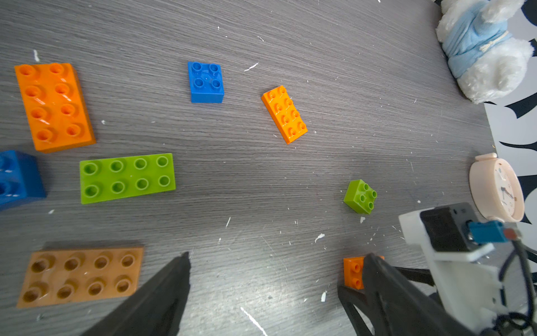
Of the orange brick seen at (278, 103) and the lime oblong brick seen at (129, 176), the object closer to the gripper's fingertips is the lime oblong brick.
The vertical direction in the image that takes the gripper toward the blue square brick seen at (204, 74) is up.
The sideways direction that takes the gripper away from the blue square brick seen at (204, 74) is right.
